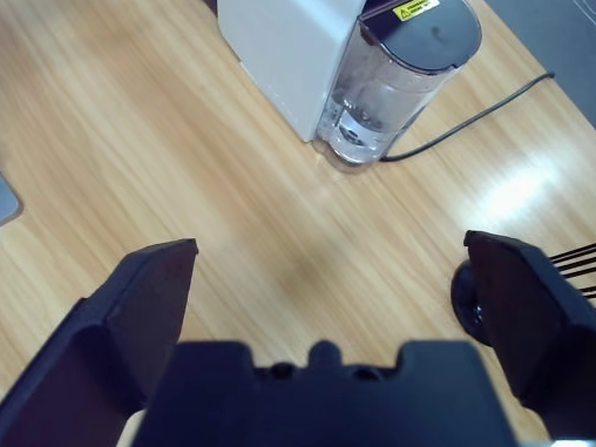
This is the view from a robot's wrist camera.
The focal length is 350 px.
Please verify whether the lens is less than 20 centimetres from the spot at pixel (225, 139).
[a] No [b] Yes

[a]

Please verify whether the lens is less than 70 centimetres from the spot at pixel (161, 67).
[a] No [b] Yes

[b]

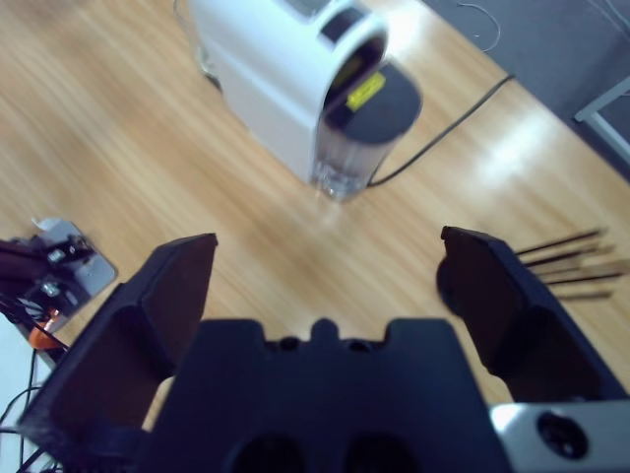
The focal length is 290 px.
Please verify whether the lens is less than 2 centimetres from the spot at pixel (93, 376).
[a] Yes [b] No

[b]

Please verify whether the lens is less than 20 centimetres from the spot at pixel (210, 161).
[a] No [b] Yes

[a]

